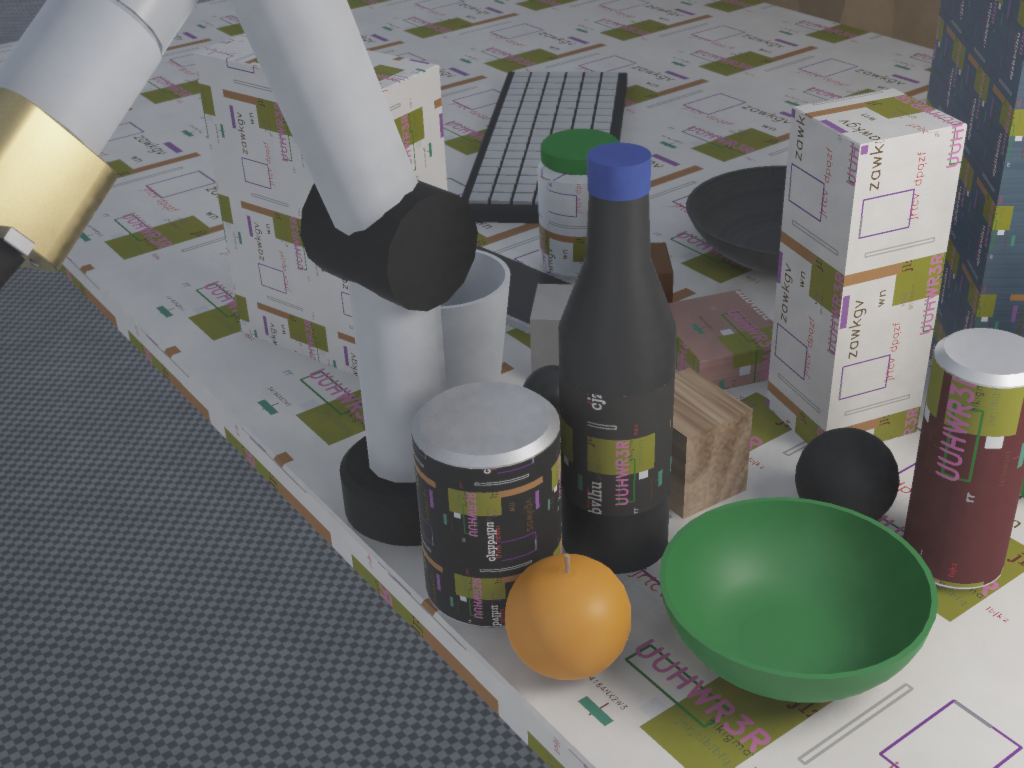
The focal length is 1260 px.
more distant: the box seen at (861, 261) or the can seen at (485, 494): box
the bowl seen at (797, 597) to point (9, 238) depth separation (mm): 194
range to point (949, 368) (mm): 611
point (710, 376) distance from lens (mm): 834
